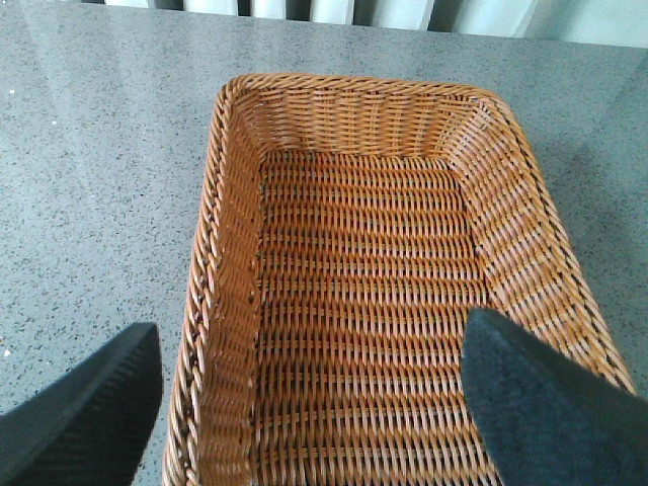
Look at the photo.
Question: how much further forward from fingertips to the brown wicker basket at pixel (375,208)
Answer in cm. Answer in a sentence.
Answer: Measured along the approach axis, the fingertips are short of the brown wicker basket at pixel (375,208) by 28.3 centimeters.

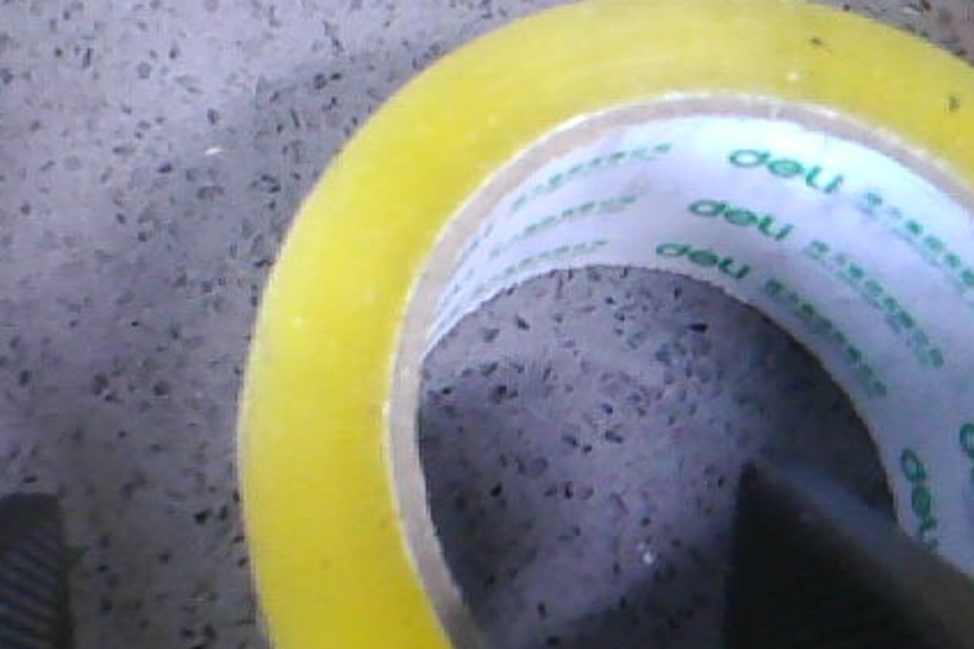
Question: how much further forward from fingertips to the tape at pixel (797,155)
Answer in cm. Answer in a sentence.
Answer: Measured along the approach axis, the fingertips are short of the tape at pixel (797,155) by 3.2 centimeters.

